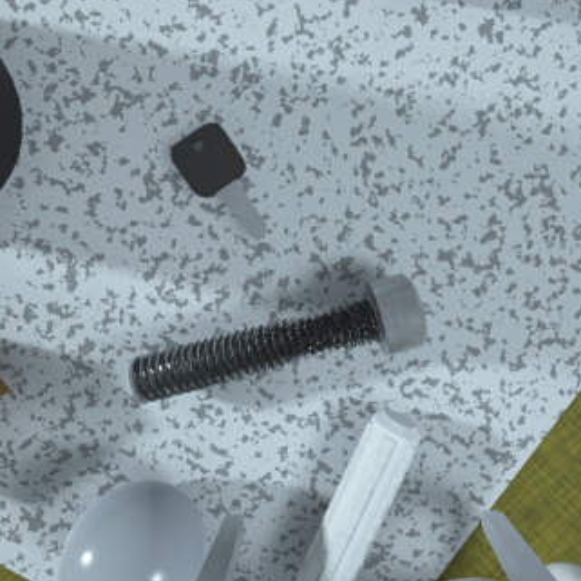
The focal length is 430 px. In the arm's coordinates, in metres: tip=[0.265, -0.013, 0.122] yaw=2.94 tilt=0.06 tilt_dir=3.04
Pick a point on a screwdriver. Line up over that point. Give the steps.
Screwdriver: at (346, 534)
Going straight down, the gripper lands at: (339, 421)
Gap right in the image ≈ 0.000 m
Gap up in the image ≈ -0.031 m
Image right, in the arm's axes = (cos(yaw), sin(yaw)) = (cos(2.94), sin(2.94)) = (-0.980, 0.200)
Image up, in the arm's axes = (-sin(yaw), cos(yaw)) = (-0.200, -0.980)
Move = gap right × image right + gap up × image up = 0.000 × (-0.980, 0.200) + (-0.031) × (-0.200, -0.980) = (0.006, 0.030) m
Goal = tip + move = (0.265, -0.013) + (0.006, 0.030) = (0.271, 0.017) m
Length of the move = √(0.006² + 0.030²) = 0.031 m
Lined up before moving (within 0.02 m)? 0.031 ≥ 0.02, so no
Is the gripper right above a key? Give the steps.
Key: at (218, 174)
Going straight down, the gripper lands at: (339, 421)
Gap right in the image ≈ -0.039 m
Gap up in the image ≈ 0.087 m
Image right, in the arm's axes = (cos(yaw), sin(yaw)) = (cos(2.94), sin(2.94)) = (-0.980, 0.200)
Image up, in the arm's axes = (-sin(yaw), cos(yaw)) = (-0.200, -0.980)
Move = gap right × image right + gap up × image up = -0.039 × (-0.980, 0.200) + 0.087 × (-0.200, -0.980) = (0.021, -0.093) m
Goal = tip + move = (0.265, -0.013) + (0.021, -0.093) = (0.286, -0.106) m
Length of the move = √(0.021² + (-0.093)²) = 0.095 m
Lined up (within 0.02 m)? 0.095 ≥ 0.02, so no
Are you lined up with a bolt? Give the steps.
Bolt: at (283, 344)
Going straight down, the gripper lands at: (339, 421)
Gap right in the image ≈ -0.019 m
Gap up in the image ≈ 0.034 m
Image right, in the arm's axes = (cos(yaw), sin(yaw)) = (cos(2.94), sin(2.94)) = (-0.980, 0.200)
Image up, in the arm's axes = (-sin(yaw), cos(yaw)) = (-0.200, -0.980)
Move = gap right × image right + gap up × image up = -0.019 × (-0.980, 0.200) + 0.034 × (-0.200, -0.980) = (0.012, -0.037) m
Goal = tip + move = (0.265, -0.013) + (0.012, -0.037) = (0.277, -0.050) m
Length of the move = √(0.012² + (-0.037)²) = 0.039 m
Lined up (within 0.02 m)? 0.039 ≥ 0.02, so no
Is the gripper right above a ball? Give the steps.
Ball: at (133, 561)
Going straight down, the gripper lands at: (339, 421)
Gap right in the image ≈ -0.060 m
Gap up in the image ≈ -0.019 m
Image right, in the arm's axes = (cos(yaw), sin(yaw)) = (cos(2.94), sin(2.94)) = (-0.980, 0.200)
Image up, in the arm's axes = (-sin(yaw), cos(yaw)) = (-0.200, -0.980)
Move = gap right × image right + gap up × image up = -0.060 × (-0.980, 0.200) + (-0.019) × (-0.200, -0.980) = (0.063, 0.007) m
Goal = tip + move = (0.265, -0.013) + (0.063, 0.007) = (0.328, -0.006) m
Length of the move = √(0.063² + 0.007²) = 0.063 m
Lined up (within 0.02 m)? 0.063 ≥ 0.02, so no
